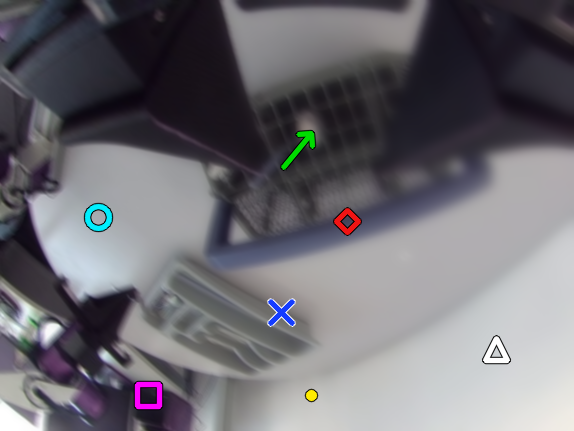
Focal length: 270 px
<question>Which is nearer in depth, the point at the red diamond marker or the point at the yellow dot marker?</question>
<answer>The point at the red diamond marker</answer>
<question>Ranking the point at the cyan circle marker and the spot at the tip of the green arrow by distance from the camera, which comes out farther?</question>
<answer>The point at the cyan circle marker</answer>
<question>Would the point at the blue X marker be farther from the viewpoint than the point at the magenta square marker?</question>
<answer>No</answer>
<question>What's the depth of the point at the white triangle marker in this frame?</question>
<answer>Around 41.3 centimeters</answer>
